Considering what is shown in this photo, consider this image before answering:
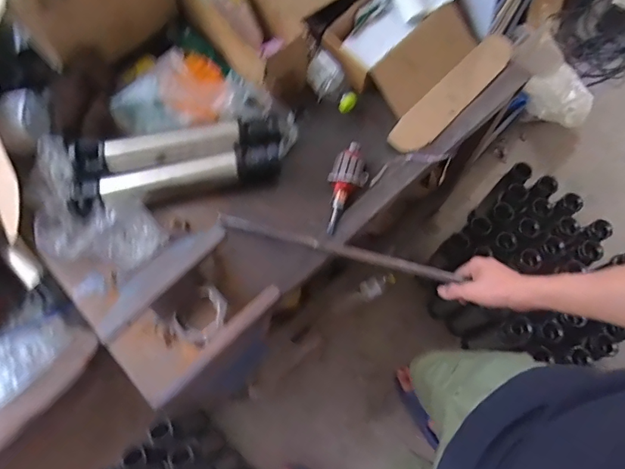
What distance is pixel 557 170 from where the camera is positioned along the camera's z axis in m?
1.806

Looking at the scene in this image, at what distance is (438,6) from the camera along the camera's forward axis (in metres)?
0.930

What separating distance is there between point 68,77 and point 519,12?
1872 mm

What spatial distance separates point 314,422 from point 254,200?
845 millimetres

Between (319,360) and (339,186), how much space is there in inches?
30.38

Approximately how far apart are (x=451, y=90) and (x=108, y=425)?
4.314ft

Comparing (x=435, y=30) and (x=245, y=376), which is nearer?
(x=435, y=30)

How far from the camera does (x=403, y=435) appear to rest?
1.125 meters

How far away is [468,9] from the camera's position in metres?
0.948

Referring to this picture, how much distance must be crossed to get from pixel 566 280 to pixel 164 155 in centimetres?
66.5

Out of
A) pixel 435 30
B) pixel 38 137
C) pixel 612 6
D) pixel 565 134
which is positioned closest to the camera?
pixel 38 137

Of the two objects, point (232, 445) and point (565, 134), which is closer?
point (232, 445)

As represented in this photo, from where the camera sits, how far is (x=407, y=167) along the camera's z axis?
0.864 meters

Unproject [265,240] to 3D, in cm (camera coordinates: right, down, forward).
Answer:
(-8.4, 1.0, 80.2)

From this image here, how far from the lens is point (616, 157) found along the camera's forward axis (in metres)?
1.731

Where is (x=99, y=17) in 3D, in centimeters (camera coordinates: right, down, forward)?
(-35.7, -36.4, 74.8)

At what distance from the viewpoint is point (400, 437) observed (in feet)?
3.678

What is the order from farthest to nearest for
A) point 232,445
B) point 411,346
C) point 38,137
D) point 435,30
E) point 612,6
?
point 612,6 → point 411,346 → point 232,445 → point 435,30 → point 38,137

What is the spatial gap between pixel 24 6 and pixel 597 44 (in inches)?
89.39

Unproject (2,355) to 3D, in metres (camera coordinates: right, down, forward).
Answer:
(-0.591, 0.230, 0.859)

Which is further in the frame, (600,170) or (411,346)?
(600,170)

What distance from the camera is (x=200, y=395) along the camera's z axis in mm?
1318

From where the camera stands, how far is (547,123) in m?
1.718
